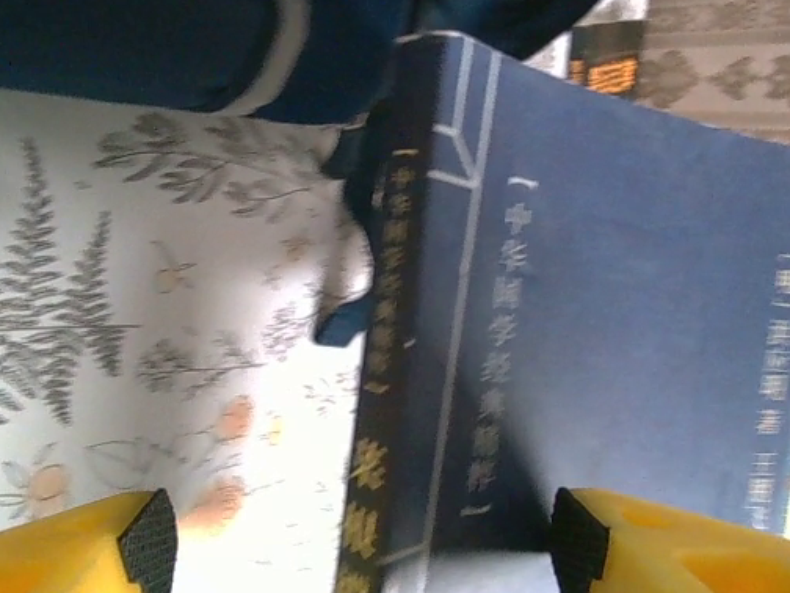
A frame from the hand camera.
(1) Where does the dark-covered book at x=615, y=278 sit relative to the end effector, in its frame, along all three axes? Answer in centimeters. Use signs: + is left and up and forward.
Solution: [-3.9, +3.3, +1.7]
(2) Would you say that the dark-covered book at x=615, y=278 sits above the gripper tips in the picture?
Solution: yes
